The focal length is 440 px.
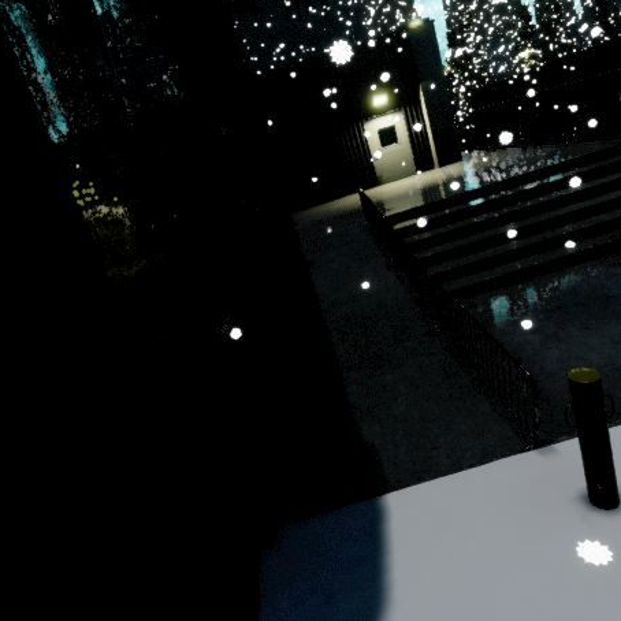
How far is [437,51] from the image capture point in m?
14.8

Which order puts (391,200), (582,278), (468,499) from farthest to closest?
(391,200) > (582,278) > (468,499)

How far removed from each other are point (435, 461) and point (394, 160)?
13.7m

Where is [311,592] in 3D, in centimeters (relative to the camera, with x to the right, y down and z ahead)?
(1, 225, 381)

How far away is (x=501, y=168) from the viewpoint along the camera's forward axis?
38.5 feet

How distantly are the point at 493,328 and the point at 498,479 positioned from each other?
322 cm

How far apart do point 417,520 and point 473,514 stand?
480 mm

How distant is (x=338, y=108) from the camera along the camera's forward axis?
15.4 metres

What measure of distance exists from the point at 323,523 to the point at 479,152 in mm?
16629

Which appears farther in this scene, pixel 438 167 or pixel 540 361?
pixel 438 167

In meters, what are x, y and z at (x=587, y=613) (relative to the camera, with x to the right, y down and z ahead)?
(1.80, 1.93, 3.11)

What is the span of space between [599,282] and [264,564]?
6.72 meters

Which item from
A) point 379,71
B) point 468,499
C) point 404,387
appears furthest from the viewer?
point 379,71

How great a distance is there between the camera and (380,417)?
5.42m

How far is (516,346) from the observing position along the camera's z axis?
20.9 ft

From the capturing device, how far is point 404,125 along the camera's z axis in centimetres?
1578

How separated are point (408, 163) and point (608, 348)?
12174 millimetres

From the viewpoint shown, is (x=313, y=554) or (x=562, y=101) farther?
(x=562, y=101)

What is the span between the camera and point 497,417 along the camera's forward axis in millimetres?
4997

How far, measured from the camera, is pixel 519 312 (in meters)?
7.25

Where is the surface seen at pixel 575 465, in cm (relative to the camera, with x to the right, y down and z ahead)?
(238, 136, 417)

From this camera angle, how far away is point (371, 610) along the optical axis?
3535 mm

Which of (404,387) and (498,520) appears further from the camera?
(404,387)
